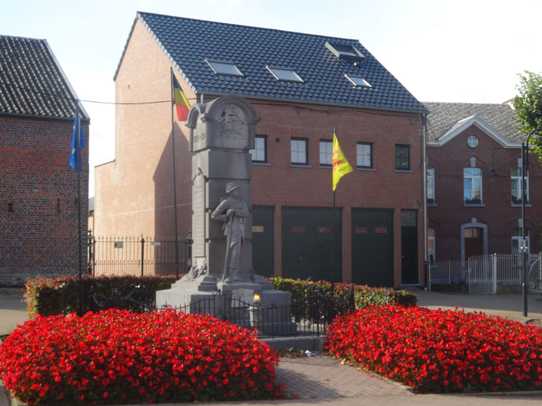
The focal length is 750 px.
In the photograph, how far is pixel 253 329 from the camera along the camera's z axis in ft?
38.0

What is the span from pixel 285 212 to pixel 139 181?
7.95m

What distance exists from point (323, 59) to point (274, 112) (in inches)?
194

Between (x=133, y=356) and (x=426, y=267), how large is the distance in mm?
21998

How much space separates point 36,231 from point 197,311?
14958 mm

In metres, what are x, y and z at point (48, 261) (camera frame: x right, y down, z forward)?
(-7.79, 2.05, 26.55)

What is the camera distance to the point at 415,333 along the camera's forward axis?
10665 mm

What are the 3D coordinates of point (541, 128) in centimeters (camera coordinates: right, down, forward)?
(850, -234, 2333)

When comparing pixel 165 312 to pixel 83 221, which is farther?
pixel 83 221

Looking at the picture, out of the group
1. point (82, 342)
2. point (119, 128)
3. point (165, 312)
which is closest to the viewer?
point (82, 342)

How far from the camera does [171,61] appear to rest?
91.0 feet

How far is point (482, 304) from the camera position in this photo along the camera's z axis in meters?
23.9

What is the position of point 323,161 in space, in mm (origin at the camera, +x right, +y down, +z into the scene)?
(1959, -1542, 28109)

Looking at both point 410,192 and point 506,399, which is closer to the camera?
point 506,399

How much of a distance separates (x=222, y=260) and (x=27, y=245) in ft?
47.5

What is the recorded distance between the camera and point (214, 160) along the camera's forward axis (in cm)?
1404

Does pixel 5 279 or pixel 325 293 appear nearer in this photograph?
pixel 325 293

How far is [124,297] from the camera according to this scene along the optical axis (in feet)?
52.9

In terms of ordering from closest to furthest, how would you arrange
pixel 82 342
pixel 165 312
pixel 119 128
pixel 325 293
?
pixel 82 342, pixel 165 312, pixel 325 293, pixel 119 128

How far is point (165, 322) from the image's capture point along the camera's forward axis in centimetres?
1066

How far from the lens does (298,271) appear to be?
2736cm

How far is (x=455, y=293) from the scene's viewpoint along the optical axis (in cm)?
2852

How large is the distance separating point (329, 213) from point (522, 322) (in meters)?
9.98
